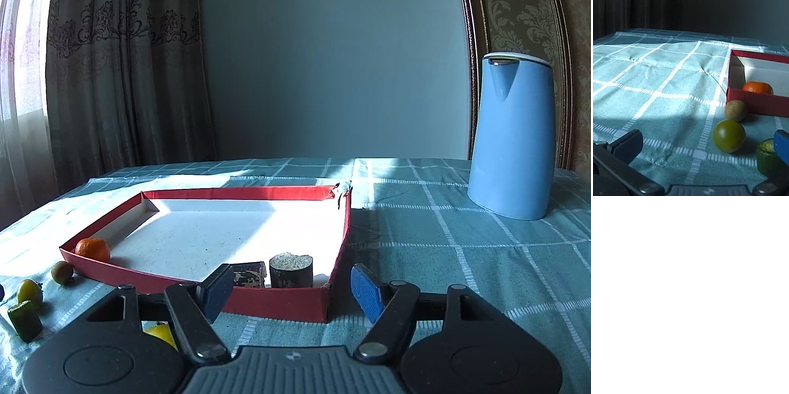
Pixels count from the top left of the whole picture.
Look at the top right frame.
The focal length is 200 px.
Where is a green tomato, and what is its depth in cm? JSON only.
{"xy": [729, 136], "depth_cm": 18.8}
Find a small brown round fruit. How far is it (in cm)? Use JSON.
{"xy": [735, 111], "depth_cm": 23.8}
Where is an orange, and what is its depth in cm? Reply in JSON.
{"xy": [758, 87], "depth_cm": 26.6}
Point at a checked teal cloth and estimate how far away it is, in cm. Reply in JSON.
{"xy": [620, 79], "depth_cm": 32.5}
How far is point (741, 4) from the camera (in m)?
1.20
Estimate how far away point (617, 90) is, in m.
0.29
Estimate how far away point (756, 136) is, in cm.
22.5
